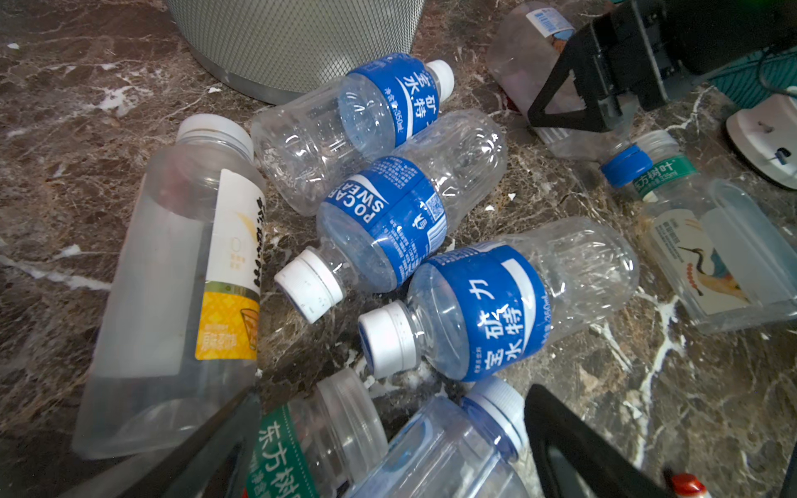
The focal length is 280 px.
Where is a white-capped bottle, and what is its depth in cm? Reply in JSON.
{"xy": [344, 125], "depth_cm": 16.4}
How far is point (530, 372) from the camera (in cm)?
18.5
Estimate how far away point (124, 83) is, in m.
0.211
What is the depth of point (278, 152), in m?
0.152
